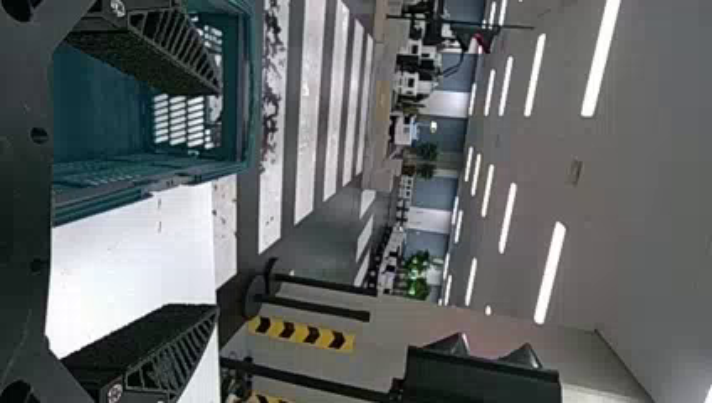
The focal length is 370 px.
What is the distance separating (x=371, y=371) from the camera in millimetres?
2560

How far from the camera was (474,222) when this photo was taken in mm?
9435

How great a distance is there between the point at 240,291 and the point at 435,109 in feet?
38.377

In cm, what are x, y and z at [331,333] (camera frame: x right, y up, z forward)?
(-17.5, -95.4, 259.4)

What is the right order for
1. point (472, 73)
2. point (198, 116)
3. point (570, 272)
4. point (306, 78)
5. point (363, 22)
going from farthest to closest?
point (472, 73) > point (363, 22) > point (570, 272) > point (306, 78) > point (198, 116)

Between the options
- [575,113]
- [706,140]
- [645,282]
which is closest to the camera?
[706,140]

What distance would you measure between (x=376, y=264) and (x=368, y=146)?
3866 mm

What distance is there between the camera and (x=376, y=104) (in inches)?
271.09

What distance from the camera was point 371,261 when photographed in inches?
376.67

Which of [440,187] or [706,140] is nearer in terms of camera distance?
[706,140]

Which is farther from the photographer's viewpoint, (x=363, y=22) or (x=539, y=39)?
(x=539, y=39)

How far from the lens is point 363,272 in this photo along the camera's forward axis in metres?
8.343

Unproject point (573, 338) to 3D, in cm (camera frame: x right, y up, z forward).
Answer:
(170.2, -108.8, 283.0)

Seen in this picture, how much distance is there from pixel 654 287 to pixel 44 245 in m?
3.077

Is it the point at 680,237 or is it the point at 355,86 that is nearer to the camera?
the point at 680,237

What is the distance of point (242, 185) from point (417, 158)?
37.558ft

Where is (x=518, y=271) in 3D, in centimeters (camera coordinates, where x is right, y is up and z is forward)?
(238.1, -105.3, 534.2)

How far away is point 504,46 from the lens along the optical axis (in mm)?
8741

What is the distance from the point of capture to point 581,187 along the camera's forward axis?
11.889 ft

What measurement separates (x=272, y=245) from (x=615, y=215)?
279.5 centimetres

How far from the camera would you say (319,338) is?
8.468 ft

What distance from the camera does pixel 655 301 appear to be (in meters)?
2.320

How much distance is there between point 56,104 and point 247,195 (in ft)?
6.912
